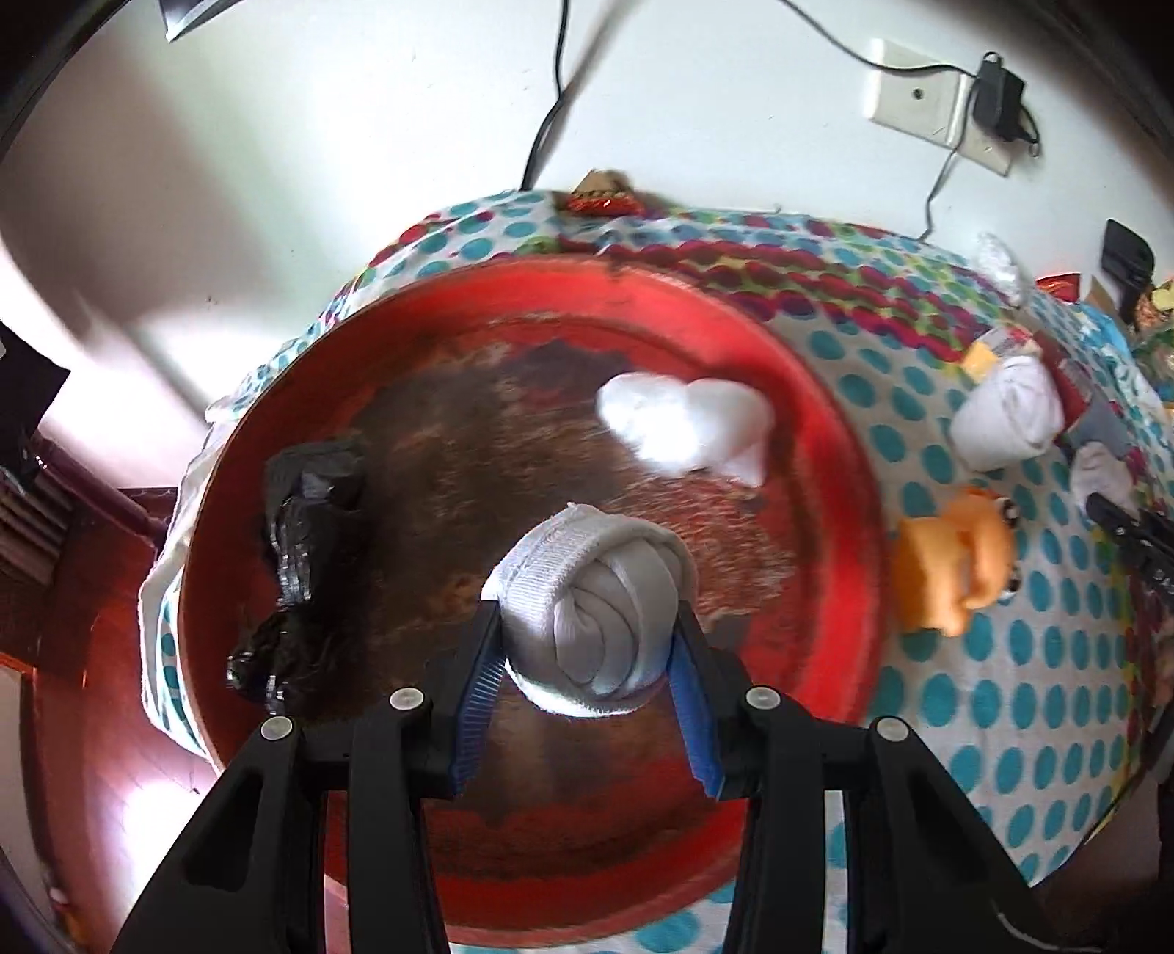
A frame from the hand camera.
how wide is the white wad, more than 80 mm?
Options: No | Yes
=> No
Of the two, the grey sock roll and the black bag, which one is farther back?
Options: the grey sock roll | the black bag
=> the black bag
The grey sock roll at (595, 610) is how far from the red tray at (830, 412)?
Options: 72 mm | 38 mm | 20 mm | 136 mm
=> 136 mm
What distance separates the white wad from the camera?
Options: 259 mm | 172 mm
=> 172 mm
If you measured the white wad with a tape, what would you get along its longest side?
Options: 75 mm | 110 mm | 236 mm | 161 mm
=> 75 mm
